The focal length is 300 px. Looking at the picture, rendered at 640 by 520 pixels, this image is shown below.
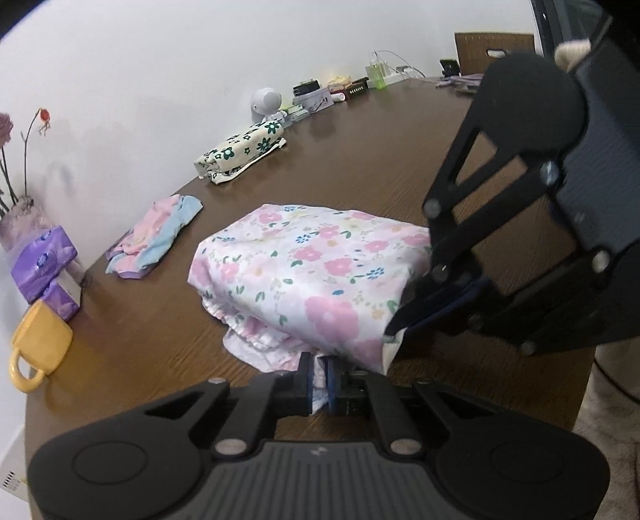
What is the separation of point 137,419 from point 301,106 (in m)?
0.888

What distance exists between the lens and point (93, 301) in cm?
38.9

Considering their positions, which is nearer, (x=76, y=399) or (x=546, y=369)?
(x=546, y=369)

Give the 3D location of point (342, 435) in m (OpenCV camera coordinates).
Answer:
(0.012, 0.077, 0.144)

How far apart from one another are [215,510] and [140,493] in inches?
0.60

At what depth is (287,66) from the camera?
72.5 centimetres

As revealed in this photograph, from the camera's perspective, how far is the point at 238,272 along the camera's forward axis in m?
0.182

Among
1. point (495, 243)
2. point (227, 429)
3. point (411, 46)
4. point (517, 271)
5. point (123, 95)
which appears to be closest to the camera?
point (227, 429)

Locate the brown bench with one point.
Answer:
(132, 340)

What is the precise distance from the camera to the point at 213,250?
8.07 inches

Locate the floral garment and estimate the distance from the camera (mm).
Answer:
(316, 280), 153 mm

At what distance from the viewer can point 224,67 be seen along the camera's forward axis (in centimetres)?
61.0

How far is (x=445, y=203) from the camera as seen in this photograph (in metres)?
0.105

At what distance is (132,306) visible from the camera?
12.53 inches

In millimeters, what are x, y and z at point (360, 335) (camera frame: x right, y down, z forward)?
(17, 19, 126)

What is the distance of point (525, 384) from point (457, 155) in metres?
0.118

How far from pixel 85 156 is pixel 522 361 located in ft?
2.677

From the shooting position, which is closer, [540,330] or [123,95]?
[540,330]

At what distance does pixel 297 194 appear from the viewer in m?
0.363
